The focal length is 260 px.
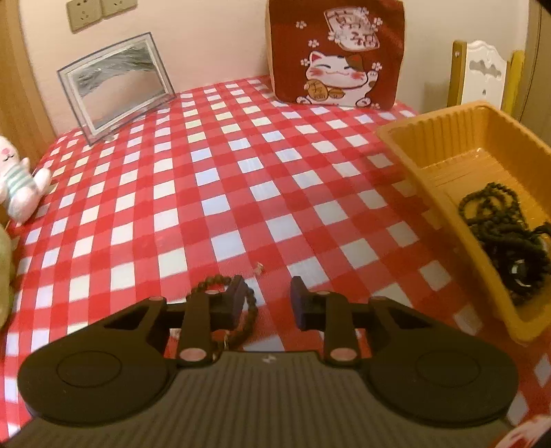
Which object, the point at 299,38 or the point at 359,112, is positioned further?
the point at 359,112

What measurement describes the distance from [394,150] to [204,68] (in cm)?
49.4

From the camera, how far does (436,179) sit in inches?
10.75

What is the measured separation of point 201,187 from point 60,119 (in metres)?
0.53

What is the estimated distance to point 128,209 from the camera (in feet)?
0.89

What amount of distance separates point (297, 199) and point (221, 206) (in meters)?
0.08

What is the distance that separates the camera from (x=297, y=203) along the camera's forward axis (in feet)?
0.87

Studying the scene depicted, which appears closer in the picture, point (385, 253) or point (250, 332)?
point (250, 332)

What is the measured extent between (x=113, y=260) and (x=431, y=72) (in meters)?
1.05

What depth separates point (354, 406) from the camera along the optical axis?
0.04 meters

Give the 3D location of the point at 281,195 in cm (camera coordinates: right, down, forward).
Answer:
(1.4, -2.3, 27.3)

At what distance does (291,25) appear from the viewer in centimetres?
33.4

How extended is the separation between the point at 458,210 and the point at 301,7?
14.69 inches

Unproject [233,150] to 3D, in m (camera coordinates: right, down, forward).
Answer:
(-0.048, -0.091, 0.339)

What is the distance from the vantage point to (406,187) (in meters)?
0.27

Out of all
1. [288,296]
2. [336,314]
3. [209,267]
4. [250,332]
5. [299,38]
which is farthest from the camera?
[299,38]

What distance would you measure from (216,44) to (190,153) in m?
0.35

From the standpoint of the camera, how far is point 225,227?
0.25 metres

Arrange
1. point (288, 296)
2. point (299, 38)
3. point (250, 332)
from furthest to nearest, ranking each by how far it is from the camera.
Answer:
1. point (299, 38)
2. point (288, 296)
3. point (250, 332)

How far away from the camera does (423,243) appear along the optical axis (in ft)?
0.71

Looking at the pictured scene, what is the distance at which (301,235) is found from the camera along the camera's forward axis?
236 millimetres

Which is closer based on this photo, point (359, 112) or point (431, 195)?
point (431, 195)

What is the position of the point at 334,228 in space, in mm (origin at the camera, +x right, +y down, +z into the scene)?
(63, 10, 240)
